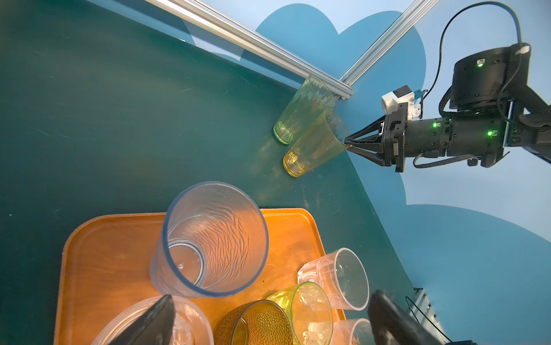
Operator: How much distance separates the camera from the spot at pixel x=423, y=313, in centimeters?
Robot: 55.9
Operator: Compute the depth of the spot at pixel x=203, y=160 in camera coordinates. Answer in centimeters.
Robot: 32.6
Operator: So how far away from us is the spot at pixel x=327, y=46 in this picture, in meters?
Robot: 0.594
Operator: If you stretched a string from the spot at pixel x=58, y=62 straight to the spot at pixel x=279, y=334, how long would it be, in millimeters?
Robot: 427
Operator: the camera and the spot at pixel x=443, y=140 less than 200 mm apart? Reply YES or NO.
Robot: NO
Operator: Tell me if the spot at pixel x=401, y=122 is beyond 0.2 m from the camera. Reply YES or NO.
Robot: YES
